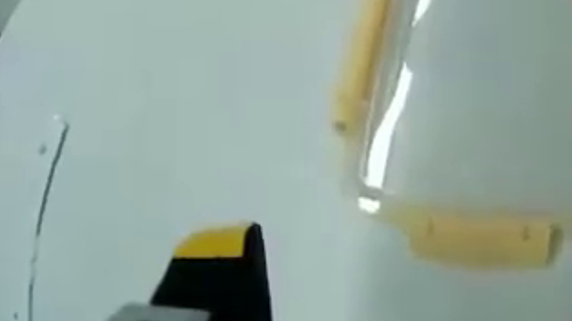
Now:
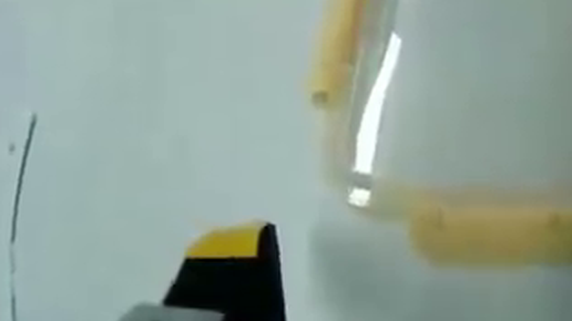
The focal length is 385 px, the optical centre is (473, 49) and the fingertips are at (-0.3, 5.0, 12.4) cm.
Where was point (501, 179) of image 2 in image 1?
[485, 198]
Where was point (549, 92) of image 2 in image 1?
[529, 127]
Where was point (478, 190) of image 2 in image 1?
[466, 206]
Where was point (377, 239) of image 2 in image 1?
[382, 244]
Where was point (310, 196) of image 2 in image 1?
[327, 206]
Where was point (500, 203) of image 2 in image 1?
[482, 217]
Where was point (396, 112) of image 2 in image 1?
[403, 139]
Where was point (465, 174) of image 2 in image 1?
[456, 192]
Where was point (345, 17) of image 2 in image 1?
[362, 58]
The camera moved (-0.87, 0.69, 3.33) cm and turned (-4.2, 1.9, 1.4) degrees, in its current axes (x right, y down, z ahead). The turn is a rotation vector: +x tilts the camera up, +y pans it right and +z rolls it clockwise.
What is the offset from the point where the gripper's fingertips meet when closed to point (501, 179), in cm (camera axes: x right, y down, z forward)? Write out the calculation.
Same point in image 1: (485, 198)
Lens distortion: small
With the camera's turn undone = (485, 198) rotated by (4.2, -1.9, -1.4) degrees = (475, 166)
Disparity in x = 475 - 501 = -26 px
Pixels from centre = 475 - 473 = 2 px
Depth = (focal length * move right - pixels from centre * move ahead) / disparity = (385 * (-0.87) - 2 * 3.33) / (-26) = (-334.95 - 6.66) / (-26) = -341.61 / (-26) = 13.1 cm
Right of the camera = (x - centre x) * depth / focal length = (501 - 473) * 13.1 / 385 = 1.0 cm
Down from the camera = (y - centre y) * depth / focal length = (179 - 49) * 13.1 / 385 = 4.4 cm
From the fingertips = (right, down, depth) - fingertips = (1.0, 4.4, 13.1) - (-0.3, 5.0, 12.4) = (1.3, -0.6, 0.7) cm
Between the fingers? maybe
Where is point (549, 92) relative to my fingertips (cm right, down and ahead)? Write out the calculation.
Same point in image 1: (529, 127)
Lens distortion: small
With the camera's turn undone = (529, 127) rotated by (4.2, -1.9, -1.4) degrees = (517, 97)
Disparity in x = 517 - 549 = -32 px
Pixels from centre = 517 - 473 = 44 px
Depth = (focal length * move right - pixels from centre * move ahead) / disparity = (385 * (-0.87) - 44 * 3.33) / (-32) = (-334.95 - 146.52) / (-32) = -481.47 / (-32) = 15.0 cm
Right of the camera = (x - centre x) * depth / focal length = (549 - 473) * 15.0 / 385 = 3.0 cm
Down from the camera = (y - centre y) * depth / focal length = (92 - 49) * 15.0 / 385 = 1.7 cm
From the fingertips = (right, down, depth) - fingertips = (3.0, 1.7, 15.0) - (-0.3, 5.0, 12.4) = (3.3, -3.3, 2.6) cm
Between the fingers? no
